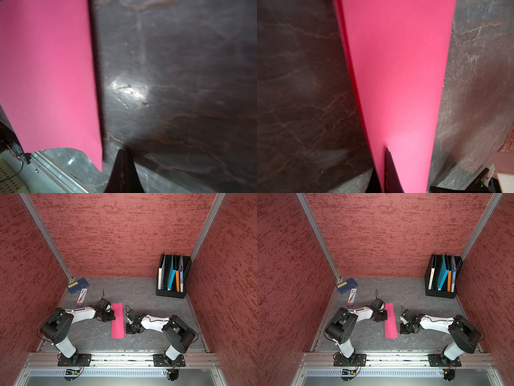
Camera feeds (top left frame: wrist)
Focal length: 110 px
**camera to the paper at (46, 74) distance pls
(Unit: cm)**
8.9cm

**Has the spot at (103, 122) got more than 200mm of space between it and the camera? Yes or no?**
no

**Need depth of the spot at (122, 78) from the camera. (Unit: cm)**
7.0cm

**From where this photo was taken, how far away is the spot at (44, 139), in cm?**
13.8cm

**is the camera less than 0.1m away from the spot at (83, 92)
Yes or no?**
yes

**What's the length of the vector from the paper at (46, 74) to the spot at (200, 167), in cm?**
13.2cm

